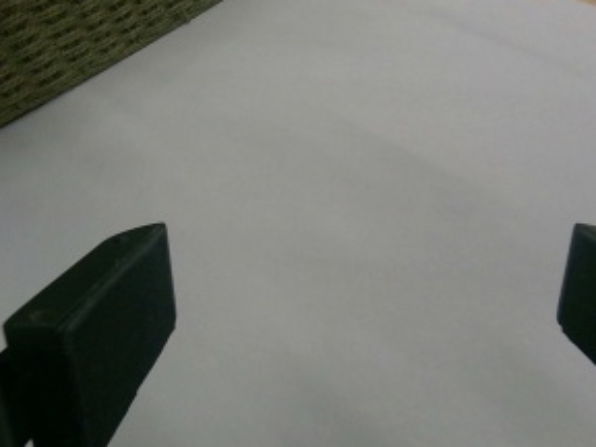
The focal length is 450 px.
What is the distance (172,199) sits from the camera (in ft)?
0.952

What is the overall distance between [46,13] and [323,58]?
7.90 inches

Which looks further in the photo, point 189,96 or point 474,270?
point 189,96

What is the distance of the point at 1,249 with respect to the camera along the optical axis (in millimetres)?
287

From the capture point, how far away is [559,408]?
19.1cm

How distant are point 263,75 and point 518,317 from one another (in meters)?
0.246

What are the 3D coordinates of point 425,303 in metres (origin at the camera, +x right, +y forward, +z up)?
(0.065, 0.227, -0.041)

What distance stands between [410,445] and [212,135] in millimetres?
228

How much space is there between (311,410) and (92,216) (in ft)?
0.603

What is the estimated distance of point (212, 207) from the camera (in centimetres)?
28.1

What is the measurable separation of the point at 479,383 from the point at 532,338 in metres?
0.036

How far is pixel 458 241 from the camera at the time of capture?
0.798 feet

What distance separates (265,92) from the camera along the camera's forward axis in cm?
33.4

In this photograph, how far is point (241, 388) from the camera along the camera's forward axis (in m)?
0.218

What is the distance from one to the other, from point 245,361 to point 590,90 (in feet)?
0.920

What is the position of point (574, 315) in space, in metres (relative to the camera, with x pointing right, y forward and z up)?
(0.057, 0.089, -0.019)

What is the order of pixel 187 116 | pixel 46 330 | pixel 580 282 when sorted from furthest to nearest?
pixel 187 116 → pixel 580 282 → pixel 46 330

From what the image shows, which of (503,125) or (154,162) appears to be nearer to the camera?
(503,125)

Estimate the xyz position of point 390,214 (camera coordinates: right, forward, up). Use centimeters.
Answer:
(5.4, 26.0, 0.5)

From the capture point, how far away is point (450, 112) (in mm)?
297

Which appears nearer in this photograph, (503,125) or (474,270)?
(474,270)

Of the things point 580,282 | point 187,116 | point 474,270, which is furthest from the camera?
point 187,116

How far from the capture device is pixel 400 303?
0.752 ft
